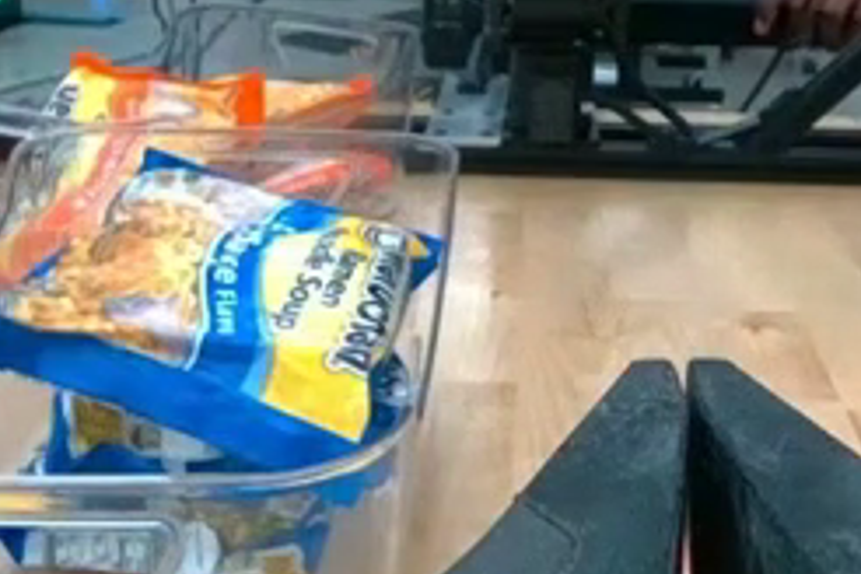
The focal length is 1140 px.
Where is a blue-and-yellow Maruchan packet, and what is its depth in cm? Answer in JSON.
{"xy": [211, 313], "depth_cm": 33.4}
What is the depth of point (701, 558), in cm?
9.6
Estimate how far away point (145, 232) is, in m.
0.36
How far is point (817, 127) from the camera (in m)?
0.81
